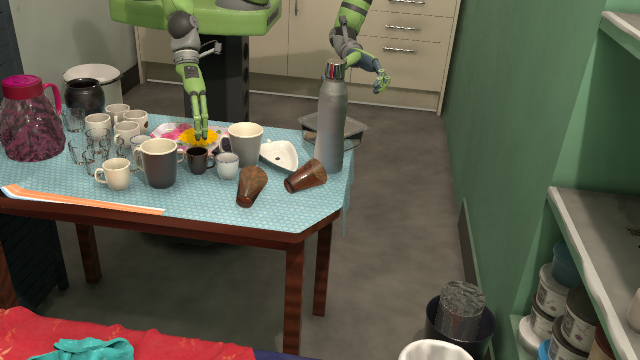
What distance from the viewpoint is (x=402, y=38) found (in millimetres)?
3165

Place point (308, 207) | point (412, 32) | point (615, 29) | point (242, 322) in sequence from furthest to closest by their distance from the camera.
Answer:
point (412, 32), point (242, 322), point (308, 207), point (615, 29)

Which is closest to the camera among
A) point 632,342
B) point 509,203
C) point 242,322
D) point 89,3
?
point 632,342

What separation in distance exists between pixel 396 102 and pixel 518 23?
5.666 feet

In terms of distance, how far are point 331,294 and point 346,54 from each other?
83.6 centimetres

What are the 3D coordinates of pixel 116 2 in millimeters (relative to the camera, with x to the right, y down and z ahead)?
(-657, -573, 1784)

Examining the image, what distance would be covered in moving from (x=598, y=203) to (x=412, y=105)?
2.31 metres

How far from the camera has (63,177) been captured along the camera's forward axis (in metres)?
1.27

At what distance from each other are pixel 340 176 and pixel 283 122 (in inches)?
72.13

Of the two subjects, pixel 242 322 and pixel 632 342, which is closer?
pixel 632 342

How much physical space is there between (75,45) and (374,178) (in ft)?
5.38

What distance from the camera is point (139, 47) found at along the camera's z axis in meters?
3.41

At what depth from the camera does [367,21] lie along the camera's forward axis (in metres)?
3.15

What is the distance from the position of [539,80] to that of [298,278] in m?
0.79

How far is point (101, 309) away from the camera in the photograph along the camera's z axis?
5.803 ft

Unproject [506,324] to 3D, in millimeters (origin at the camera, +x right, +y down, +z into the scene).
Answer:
(485, 376, 1436)

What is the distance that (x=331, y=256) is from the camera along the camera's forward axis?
2081 millimetres

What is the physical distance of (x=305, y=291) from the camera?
6.239 ft

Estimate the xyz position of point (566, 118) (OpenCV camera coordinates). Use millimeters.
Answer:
(521, -130, 1168)

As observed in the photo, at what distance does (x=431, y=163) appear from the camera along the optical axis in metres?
2.80

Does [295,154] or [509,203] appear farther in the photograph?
[509,203]

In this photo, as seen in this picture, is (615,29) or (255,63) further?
(255,63)

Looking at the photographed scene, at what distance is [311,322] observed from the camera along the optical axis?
1.77 meters
